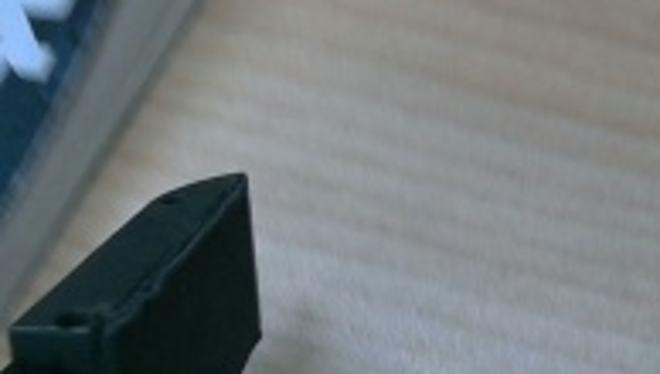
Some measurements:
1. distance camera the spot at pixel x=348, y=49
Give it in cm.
13.5cm from the camera.
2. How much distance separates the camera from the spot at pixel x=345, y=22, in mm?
That's 138mm.
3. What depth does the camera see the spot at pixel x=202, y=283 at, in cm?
Roughly 8.2cm from the viewpoint.
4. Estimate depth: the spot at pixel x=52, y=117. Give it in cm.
It's about 12.1cm away.
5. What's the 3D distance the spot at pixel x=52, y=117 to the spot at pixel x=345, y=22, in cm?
I'd say 5.1cm.
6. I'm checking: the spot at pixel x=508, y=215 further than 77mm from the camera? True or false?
true
